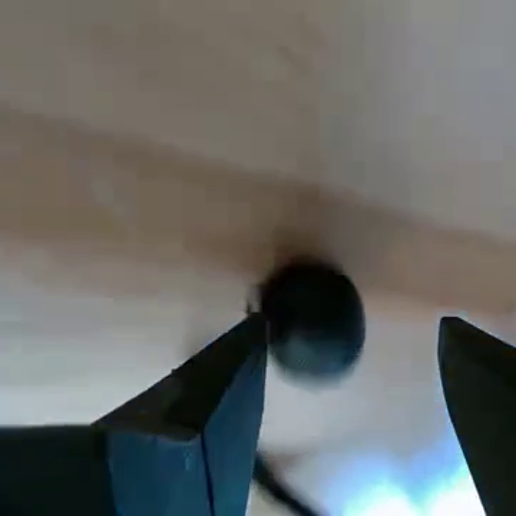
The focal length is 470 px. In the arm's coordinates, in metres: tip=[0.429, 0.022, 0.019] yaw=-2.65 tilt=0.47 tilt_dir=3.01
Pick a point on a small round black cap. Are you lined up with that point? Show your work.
Small round black cap: at (313, 318)
Where the gripper would land: (341, 304)
Error right in the image ≈ -0.008 m
Error up in the image ≈ 0.000 m
Image right, in the arm's axes = (cos(yaw), sin(yaw)) = (cos(-2.65), sin(-2.65)) = (-0.882, -0.472)
Image up, in the arm's axes = (-sin(yaw), cos(yaw)) = (0.472, -0.882)
Move = error right · image right + error up · image up = -0.008 · (-0.882, -0.472) + 0.000 · (0.472, -0.882) = (0.007, 0.004) m
Target = tip + move = (0.429, 0.022) + (0.007, 0.004) = (0.436, 0.026) m
Distance to move = √(0.007² + 0.004²) = 0.008 m
Lined up (within 0.02 m)? 0.008 < 0.02, so yes
